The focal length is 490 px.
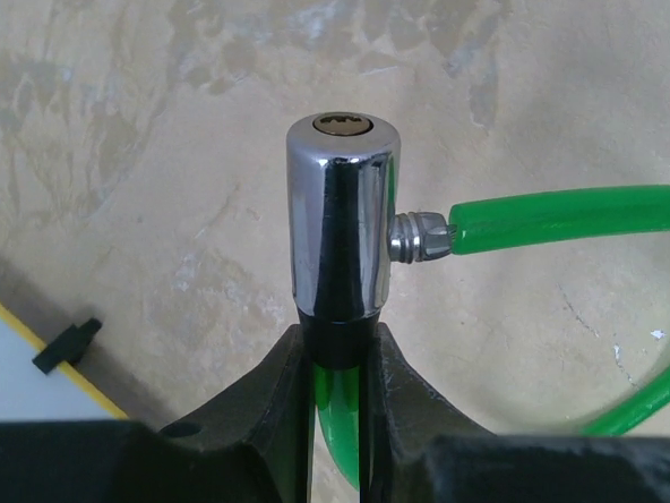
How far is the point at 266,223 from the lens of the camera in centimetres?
27.6

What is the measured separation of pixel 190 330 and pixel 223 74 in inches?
6.14

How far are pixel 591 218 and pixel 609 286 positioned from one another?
15.8 cm

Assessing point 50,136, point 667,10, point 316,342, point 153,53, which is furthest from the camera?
point 50,136

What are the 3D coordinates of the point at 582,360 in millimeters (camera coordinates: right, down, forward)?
(135, 60, 256)

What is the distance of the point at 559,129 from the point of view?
22.2 cm

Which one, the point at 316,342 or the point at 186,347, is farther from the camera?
the point at 186,347

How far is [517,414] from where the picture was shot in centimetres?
27.6

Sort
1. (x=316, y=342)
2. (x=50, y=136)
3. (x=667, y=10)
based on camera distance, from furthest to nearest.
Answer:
(x=50, y=136) → (x=667, y=10) → (x=316, y=342)

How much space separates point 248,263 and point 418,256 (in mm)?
195

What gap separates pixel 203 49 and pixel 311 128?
18.7 cm

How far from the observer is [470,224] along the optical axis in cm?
10.4

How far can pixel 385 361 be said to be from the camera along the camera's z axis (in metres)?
0.11

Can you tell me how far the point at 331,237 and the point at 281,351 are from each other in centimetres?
3.6

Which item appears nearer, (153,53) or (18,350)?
(153,53)

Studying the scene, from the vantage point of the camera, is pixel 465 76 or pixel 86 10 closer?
pixel 465 76

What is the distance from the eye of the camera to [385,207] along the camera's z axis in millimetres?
96

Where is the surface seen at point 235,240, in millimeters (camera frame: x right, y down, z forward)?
(-56, -6, 284)

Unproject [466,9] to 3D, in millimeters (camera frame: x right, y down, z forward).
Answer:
(60, -110, 216)

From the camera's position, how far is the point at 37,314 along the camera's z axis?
0.34 meters

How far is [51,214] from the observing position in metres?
0.31

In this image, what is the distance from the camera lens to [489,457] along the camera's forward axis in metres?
0.03

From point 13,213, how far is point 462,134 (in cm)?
27.9
